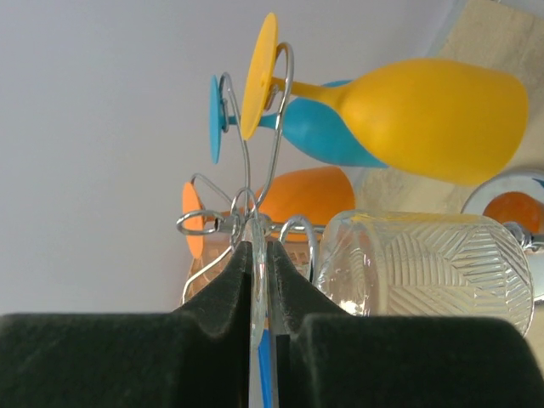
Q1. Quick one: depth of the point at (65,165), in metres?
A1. 0.502

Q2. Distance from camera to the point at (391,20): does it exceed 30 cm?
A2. yes

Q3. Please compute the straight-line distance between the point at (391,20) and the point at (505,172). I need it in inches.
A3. 10.1

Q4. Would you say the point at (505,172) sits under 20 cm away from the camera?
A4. no

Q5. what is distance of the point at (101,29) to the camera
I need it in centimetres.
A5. 42.0

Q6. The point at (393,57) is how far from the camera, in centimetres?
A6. 55.0

